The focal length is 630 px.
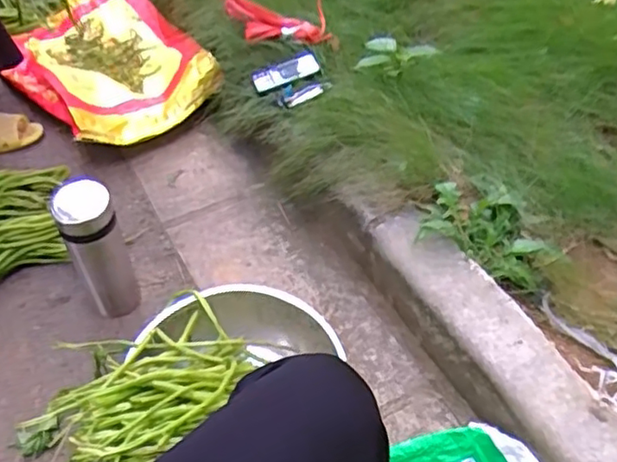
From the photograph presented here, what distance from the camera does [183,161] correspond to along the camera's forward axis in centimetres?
127.0

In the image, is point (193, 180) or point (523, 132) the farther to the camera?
point (193, 180)

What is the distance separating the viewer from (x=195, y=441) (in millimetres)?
435

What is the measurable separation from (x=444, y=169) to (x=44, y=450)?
0.741 m

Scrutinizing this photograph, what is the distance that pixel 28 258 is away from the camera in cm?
106.1

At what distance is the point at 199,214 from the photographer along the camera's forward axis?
3.813 feet

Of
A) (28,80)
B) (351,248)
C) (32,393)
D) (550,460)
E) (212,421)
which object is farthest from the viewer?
(28,80)

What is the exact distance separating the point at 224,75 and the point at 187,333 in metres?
0.579

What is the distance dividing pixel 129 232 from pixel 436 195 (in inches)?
21.65

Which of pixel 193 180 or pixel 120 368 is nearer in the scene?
pixel 120 368

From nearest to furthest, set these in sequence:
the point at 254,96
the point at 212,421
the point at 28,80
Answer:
the point at 212,421
the point at 254,96
the point at 28,80

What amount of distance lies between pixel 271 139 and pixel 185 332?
0.409 m

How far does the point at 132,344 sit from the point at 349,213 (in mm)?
401

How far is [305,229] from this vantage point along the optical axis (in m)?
1.172

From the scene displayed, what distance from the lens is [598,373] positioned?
2.742 feet

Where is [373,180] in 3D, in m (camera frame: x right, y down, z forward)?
(0.101, -0.079, 1.005)

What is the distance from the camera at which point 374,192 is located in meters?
1.007

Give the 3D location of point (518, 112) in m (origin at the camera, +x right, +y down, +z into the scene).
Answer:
(0.369, -0.207, 1.151)

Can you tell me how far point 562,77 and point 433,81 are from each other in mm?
234

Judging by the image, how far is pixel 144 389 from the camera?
0.811 meters

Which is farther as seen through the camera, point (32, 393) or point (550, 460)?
point (32, 393)

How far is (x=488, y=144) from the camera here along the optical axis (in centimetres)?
113.7

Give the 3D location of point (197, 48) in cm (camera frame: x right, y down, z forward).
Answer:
(-23.5, -38.3, 133.8)
